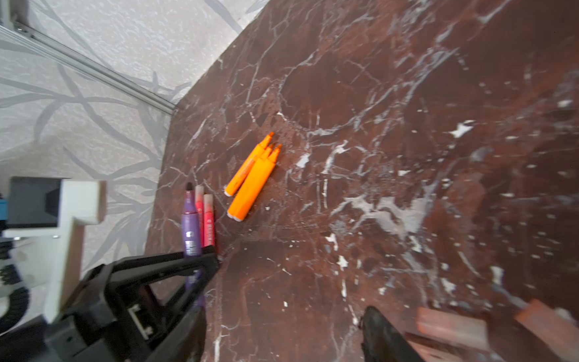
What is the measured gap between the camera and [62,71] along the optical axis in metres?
0.593

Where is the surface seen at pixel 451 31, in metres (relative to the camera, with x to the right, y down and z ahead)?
(0.144, -0.124, 0.208)

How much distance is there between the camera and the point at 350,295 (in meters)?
0.201

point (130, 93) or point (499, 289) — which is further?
point (130, 93)

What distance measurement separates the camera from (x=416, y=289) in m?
0.171

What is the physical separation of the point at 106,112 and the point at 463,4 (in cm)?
82.6

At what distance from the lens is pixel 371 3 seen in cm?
28.0

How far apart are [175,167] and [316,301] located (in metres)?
0.512

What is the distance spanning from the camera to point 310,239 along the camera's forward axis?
0.247 meters

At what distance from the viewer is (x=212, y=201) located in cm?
40.9

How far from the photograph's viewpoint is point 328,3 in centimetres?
33.6

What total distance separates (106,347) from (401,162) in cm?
25.1

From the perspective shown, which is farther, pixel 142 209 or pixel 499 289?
pixel 142 209

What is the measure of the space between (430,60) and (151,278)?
29.7cm

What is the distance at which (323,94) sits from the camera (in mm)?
293

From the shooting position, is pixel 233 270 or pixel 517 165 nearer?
pixel 517 165

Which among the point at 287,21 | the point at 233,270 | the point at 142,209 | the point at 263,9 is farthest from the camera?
the point at 142,209

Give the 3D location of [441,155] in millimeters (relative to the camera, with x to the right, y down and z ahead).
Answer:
(122, -19, 186)

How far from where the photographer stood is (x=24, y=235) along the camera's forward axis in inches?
5.16

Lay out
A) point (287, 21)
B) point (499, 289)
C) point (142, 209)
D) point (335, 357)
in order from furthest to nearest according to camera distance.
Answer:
point (142, 209) > point (287, 21) > point (335, 357) > point (499, 289)

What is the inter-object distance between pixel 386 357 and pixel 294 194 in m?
0.214

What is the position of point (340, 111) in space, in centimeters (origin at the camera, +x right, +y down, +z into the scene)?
(5.9, -7.5, 26.7)

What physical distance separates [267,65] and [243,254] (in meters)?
0.309
